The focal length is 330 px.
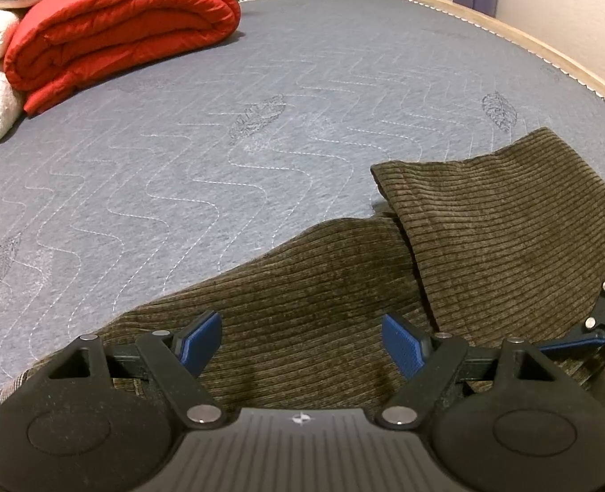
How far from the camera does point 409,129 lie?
412 mm

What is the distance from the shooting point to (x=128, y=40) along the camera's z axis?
55.3 centimetres

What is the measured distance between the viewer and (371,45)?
2.091ft

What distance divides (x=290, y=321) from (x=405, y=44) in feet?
2.395

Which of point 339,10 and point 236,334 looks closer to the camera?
point 236,334

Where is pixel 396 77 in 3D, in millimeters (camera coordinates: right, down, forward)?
(169, -301, 523)

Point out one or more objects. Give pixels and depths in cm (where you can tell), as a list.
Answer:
- wall [581, 6]
- grey-blue quilted mattress [247, 149]: 38.9 cm
- folded red quilt [122, 28]: 52.0 cm

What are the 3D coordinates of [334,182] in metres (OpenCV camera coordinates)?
(0.034, -0.068, 0.347)

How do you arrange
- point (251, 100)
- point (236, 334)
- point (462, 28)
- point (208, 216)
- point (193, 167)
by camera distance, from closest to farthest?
1. point (236, 334)
2. point (208, 216)
3. point (193, 167)
4. point (251, 100)
5. point (462, 28)

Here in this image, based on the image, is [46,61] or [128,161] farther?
[46,61]

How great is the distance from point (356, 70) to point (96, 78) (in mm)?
586

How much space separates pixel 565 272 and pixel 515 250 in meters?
0.060

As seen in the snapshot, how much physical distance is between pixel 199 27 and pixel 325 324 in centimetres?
72.5

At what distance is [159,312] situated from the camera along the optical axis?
0.664 ft

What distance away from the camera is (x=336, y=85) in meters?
0.498

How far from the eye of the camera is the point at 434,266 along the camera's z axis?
0.747 ft

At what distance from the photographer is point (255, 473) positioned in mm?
46

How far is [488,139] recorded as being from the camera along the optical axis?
401mm
